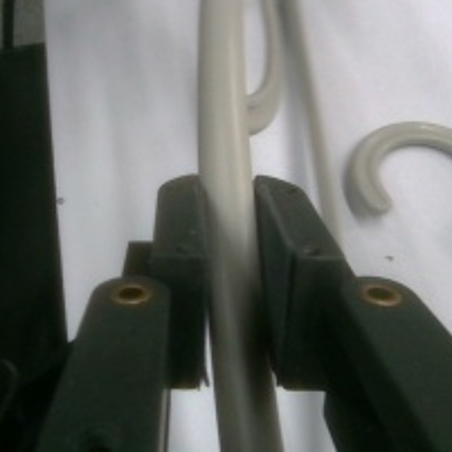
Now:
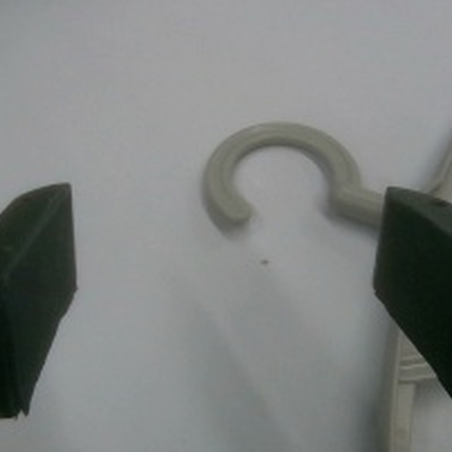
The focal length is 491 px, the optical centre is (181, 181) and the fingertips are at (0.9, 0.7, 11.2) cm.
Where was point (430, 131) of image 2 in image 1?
out of view
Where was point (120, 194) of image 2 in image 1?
[263, 149]
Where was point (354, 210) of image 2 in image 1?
out of view
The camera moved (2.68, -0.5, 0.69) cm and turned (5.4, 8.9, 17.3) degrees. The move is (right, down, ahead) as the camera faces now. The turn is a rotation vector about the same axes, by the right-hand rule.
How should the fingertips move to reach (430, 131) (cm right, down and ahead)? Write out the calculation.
Match in image 1: out of view, so can't triangulate
Depth by eye ≈ 22.2 cm
Right of the camera = (x - centre x) * depth / focal length = (430 - 181) * 22.2 / 491 = 11.3 cm
Down from the camera = (y - centre y) * depth / focal length = (131 - 181) * 22.2 / 491 = -2.3 cm
Offset = (right, down, depth) - fingertips = (11.3, -2.3, 22.2) - (0.9, 0.7, 11.2) = (10.4, -3.0, 11.0) cm
Would closing now pinch that exact spot? no
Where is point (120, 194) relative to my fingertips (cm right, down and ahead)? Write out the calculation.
Match in image 1: (263, 149)
Lens distortion: small
With the camera's turn undone = (263, 149) rotated by (-5.4, -8.9, -17.3) degrees = (181, 184)
Shift in x = 181 - 120 = 61 px
Pixels from centre = 181 - 181 = 0 px
Depth = (focal length * move right - pixels from centre * move ahead) / shift = (491 * 2.68 - 0 * 0.69) / 61 = (1315.88 - 0) / 61 = 1315.88 / 61 = 21.6 cm
Right of the camera = (x - centre x) * depth / focal length = (120 - 181) * 21.6 / 491 = -2.7 cm
Down from the camera = (y - centre y) * depth / focal length = (194 - 181) * 21.6 / 491 = 0.6 cm
Offset = (right, down, depth) - fingertips = (-2.7, 0.6, 21.6) - (0.9, 0.7, 11.2) = (-3.6, -0.1, 10.4) cm
Would closing now pinch that exact spot? no
